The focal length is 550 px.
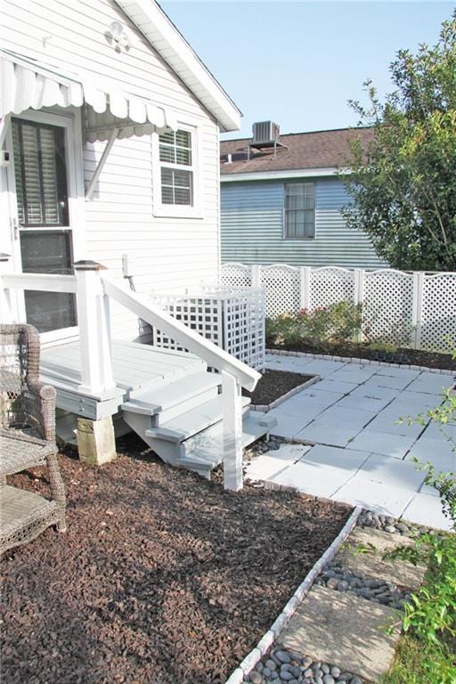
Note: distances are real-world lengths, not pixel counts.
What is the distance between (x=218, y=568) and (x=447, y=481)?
1.22 metres

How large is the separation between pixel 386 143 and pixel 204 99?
2892 mm

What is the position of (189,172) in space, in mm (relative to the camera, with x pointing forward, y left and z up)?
(7211, 510, 2235)

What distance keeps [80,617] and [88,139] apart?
14.5 feet

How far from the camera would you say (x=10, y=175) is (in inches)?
180

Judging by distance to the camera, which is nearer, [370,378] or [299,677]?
[299,677]

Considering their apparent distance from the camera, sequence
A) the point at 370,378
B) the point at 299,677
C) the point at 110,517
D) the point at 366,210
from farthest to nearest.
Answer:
the point at 366,210
the point at 370,378
the point at 110,517
the point at 299,677

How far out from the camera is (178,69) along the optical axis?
653 centimetres

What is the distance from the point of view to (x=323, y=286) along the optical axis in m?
8.96

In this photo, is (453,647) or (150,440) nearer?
(453,647)

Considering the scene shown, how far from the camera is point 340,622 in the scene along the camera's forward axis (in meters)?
2.46

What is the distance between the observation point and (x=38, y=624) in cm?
235

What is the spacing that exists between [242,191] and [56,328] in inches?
430

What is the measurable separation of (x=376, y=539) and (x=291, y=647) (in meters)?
1.10

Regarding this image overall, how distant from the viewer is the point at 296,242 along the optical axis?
1485cm

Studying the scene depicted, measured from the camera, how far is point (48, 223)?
507cm

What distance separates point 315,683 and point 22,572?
4.89ft

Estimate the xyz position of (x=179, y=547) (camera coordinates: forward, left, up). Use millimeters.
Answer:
(3002, 266, -1126)

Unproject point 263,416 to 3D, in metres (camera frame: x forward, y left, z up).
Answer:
(5.09, -0.33, -0.69)

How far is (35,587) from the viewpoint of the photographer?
2600mm

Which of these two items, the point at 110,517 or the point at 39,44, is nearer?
the point at 110,517

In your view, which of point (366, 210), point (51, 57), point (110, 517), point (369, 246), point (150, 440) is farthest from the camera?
point (369, 246)

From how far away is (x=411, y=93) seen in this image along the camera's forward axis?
27.1ft
